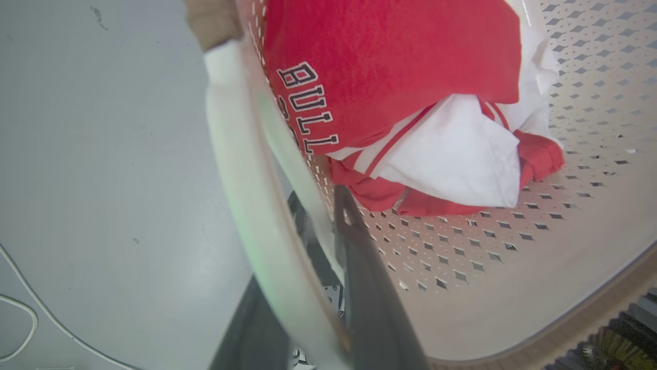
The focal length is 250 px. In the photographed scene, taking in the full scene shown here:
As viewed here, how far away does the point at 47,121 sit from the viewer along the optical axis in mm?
410

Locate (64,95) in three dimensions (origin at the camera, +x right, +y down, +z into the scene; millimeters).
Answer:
(-451, -140, 407)

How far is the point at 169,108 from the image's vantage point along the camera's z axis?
1.469ft

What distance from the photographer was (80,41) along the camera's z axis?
393mm

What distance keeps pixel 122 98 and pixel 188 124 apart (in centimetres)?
11.5

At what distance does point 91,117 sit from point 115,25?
0.526 feet

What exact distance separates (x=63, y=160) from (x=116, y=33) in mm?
243

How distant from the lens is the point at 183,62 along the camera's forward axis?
43.5 cm

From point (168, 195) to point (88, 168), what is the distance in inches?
6.12

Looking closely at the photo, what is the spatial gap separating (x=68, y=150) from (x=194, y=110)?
234 mm

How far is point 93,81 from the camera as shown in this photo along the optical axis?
1.352 ft

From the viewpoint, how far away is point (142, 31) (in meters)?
0.410

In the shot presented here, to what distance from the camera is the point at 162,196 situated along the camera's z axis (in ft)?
1.493

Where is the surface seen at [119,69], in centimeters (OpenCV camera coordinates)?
(-35.7, -18.5, 41.7)

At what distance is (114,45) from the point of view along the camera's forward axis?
406 millimetres

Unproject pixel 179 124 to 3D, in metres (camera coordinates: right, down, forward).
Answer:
(-0.271, -0.096, 0.456)

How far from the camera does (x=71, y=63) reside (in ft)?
1.307

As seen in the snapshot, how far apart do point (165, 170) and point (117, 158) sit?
8.5cm
